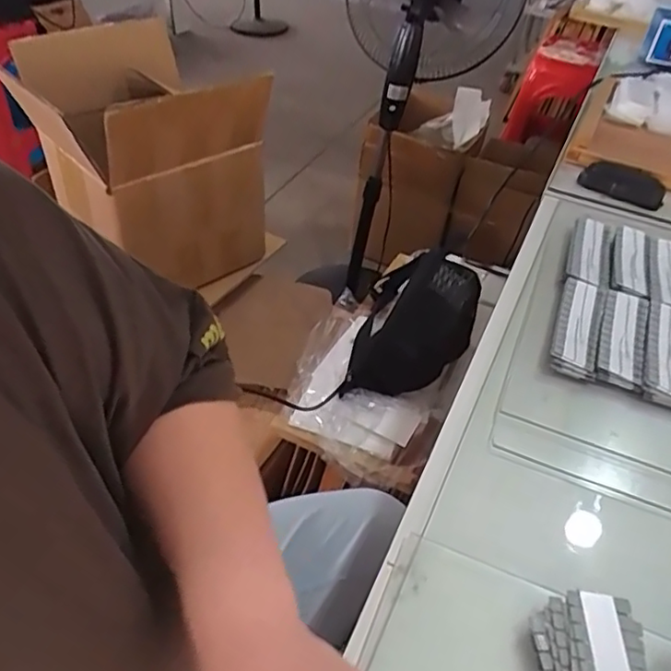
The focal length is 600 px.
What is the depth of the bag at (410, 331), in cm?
90.5
